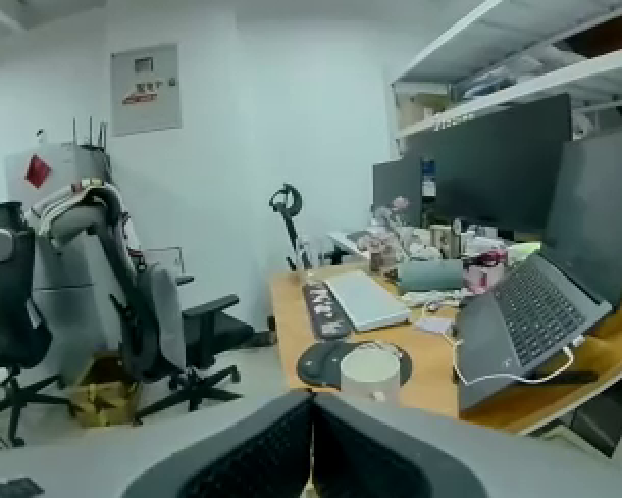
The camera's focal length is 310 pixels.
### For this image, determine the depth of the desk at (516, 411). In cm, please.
From the lens, the desk at (516, 411) is about 37.6 centimetres away.

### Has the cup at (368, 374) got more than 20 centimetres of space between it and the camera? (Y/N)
Y

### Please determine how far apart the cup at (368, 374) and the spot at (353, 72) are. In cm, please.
The spot at (353, 72) lies at a distance from the cup at (368, 374) of about 232.1 centimetres.

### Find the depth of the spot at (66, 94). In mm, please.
The distance from the camera to the spot at (66, 94) is 1810 millimetres.

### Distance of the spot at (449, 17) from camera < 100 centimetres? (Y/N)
N

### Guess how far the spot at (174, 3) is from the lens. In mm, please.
Measured from the camera, the spot at (174, 3) is 1665 millimetres away.

